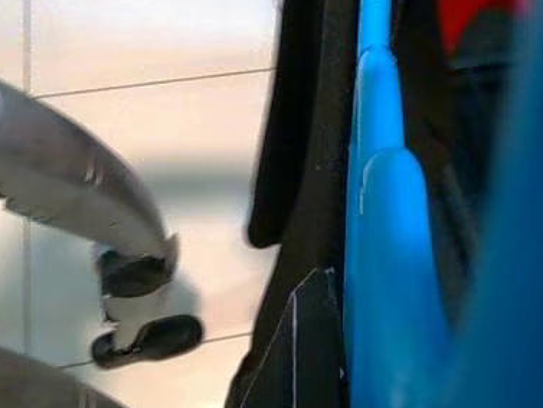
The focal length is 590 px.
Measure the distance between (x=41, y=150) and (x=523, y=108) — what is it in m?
0.470

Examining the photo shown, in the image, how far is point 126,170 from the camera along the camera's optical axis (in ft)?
1.838

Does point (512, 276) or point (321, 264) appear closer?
point (512, 276)

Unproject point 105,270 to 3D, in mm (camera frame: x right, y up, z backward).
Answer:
(-188, -73, -658)

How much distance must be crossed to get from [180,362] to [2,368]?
1.863 feet

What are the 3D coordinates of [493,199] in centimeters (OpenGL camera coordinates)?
(2.4, 0.1, -6.3)

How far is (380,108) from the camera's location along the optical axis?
0.306ft

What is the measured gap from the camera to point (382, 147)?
0.278ft

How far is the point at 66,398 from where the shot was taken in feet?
1.350

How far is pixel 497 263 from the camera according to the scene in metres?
0.059

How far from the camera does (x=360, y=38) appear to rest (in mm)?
118

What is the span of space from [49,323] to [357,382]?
98.5 cm

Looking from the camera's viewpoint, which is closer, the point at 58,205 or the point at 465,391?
the point at 465,391

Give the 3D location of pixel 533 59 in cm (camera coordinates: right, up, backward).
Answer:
(2.5, 1.4, -5.4)

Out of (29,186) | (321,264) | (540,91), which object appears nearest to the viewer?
(540,91)

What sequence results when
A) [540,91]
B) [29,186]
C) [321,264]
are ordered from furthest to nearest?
[29,186] > [321,264] > [540,91]

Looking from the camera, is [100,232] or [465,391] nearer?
[465,391]

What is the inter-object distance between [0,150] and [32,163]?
0.027 m

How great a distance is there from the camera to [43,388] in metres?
0.394

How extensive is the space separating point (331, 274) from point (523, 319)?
42 mm

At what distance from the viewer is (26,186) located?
0.481m

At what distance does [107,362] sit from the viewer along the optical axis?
0.895 m
